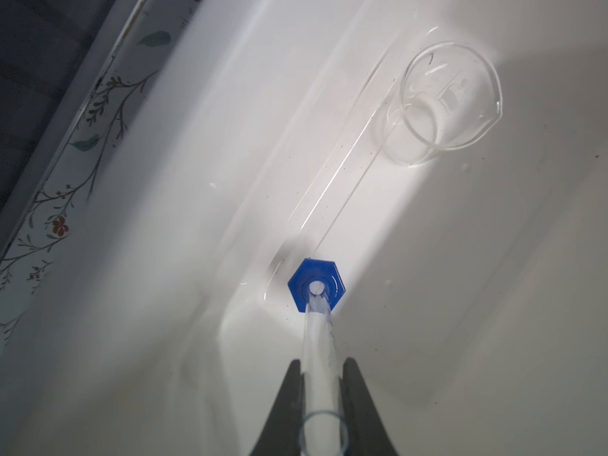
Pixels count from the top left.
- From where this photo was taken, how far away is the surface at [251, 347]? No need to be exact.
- 23 centimeters
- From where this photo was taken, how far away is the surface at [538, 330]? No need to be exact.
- 21 centimeters
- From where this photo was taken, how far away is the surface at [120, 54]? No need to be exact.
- 24 centimeters
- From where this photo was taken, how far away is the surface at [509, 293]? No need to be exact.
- 21 centimeters
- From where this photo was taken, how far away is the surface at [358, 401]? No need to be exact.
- 7 centimeters
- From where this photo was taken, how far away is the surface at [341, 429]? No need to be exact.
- 6 centimeters
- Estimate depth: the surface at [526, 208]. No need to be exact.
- 20 centimeters
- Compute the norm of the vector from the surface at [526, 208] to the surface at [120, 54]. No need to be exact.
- 38 centimeters
